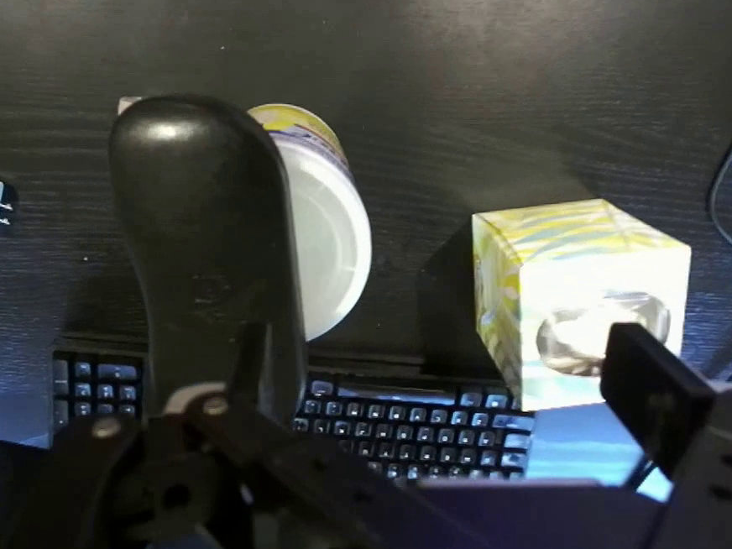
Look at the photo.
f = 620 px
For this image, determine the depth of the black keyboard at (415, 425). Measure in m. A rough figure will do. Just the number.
0.56
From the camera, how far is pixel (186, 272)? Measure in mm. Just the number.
251
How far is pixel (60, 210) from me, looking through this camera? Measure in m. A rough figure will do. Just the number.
0.49
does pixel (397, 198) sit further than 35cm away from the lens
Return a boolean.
true
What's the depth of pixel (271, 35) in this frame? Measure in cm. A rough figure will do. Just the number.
46
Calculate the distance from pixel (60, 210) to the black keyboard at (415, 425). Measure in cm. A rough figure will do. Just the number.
36
